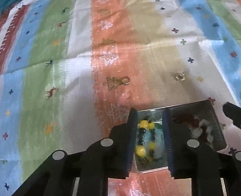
<question>How far off is the tin near <208, 108> from whoever took this picture?
[a] 3 in
[b] 5 in
[c] 17 in
[d] 9 in</question>
<answer>[d]</answer>
<question>How far from the camera would you say the point at <98, 46> is?
[a] 7 in
[b] 15 in</question>
<answer>[b]</answer>
<question>Would you say the point at <162, 17> lies more than 40 in from where the camera is?
[a] Yes
[b] No</question>
<answer>[b]</answer>
<question>Give me the difference in range between the point at <29, 19> and the point at <108, 147>, the first being farther.
[a] 16 in
[b] 8 in
[c] 11 in
[d] 22 in</question>
<answer>[a]</answer>
<question>Of the point at <61, 38> and the point at <50, 96>, which is a longer way from the camera?
[a] the point at <61, 38>
[b] the point at <50, 96></question>
<answer>[a]</answer>
